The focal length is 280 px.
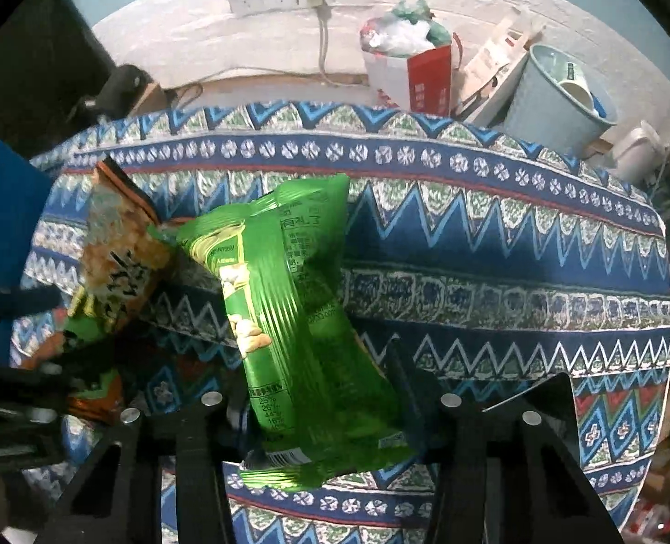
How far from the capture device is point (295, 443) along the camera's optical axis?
0.075m

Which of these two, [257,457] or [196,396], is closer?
[257,457]

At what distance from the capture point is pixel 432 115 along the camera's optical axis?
15.7 cm

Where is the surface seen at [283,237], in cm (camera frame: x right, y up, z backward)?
(-1.7, 1.1, -9.1)

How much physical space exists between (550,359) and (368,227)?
0.465 feet

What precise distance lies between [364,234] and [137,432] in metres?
0.141

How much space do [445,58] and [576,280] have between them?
1.518 ft

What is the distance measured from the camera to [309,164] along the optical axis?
0.533 ft

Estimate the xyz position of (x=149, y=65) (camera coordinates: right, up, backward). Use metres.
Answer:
(-0.599, 0.676, -0.592)

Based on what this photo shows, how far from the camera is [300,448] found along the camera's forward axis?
75 mm

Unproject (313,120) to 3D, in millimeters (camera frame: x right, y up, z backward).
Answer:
(-13, 96, -162)

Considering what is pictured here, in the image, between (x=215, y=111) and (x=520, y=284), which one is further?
(x=215, y=111)

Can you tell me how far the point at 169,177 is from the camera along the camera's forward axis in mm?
175

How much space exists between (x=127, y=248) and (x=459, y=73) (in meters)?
0.708

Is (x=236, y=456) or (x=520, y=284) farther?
(x=520, y=284)

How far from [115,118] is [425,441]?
0.971 m

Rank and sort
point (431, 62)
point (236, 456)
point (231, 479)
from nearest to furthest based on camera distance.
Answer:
1. point (236, 456)
2. point (231, 479)
3. point (431, 62)

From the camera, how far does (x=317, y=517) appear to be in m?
0.122

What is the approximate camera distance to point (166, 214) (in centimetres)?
17.5

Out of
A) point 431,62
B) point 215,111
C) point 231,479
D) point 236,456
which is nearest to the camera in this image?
point 236,456

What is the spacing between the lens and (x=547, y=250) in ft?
0.470

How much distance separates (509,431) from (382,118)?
0.564 ft

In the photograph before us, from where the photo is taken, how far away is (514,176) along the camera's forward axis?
14.4cm
